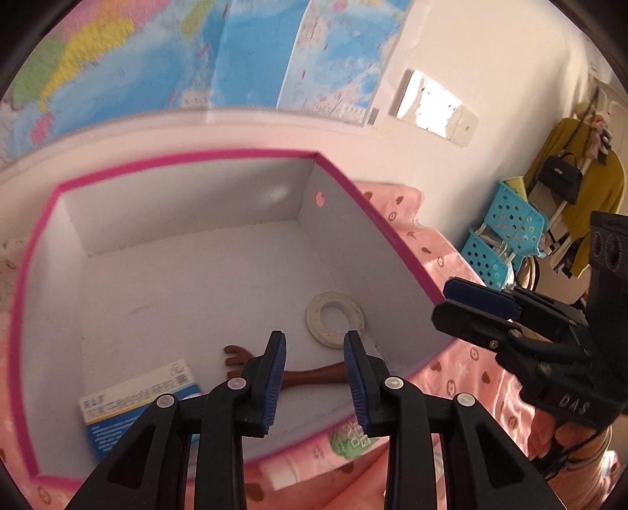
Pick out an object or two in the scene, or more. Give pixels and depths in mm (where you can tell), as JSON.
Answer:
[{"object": "hanging yellow coat", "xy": [585, 189]}, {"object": "blue-and-white medicine box", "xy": [137, 404], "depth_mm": 119}, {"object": "pink-rimmed box", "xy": [176, 161], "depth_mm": 181}, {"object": "brown wooden back scratcher", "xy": [309, 374], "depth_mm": 195}, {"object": "white tape roll", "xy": [335, 324], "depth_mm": 239}]

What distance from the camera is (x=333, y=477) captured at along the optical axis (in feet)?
0.483

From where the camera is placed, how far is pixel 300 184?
27.9cm

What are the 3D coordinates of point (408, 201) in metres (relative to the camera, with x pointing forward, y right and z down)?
(0.415, 0.174, -0.140)

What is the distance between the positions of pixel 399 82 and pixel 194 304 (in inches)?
14.93

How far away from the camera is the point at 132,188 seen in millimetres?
173

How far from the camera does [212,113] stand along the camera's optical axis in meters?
0.191

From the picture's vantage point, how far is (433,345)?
0.564ft

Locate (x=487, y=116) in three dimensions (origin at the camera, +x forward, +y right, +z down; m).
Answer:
(0.347, 0.386, -0.357)

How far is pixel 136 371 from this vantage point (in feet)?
0.500

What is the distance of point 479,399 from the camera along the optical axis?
219 millimetres

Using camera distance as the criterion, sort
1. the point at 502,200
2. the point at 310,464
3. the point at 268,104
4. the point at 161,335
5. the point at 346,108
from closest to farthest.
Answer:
the point at 310,464, the point at 161,335, the point at 268,104, the point at 346,108, the point at 502,200

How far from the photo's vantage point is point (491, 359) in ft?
0.870

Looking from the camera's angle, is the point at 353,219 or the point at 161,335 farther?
the point at 353,219

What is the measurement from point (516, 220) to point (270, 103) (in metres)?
0.785

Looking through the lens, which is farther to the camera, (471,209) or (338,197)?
(471,209)

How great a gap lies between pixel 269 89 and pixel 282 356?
255mm

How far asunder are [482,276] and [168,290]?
90.3cm
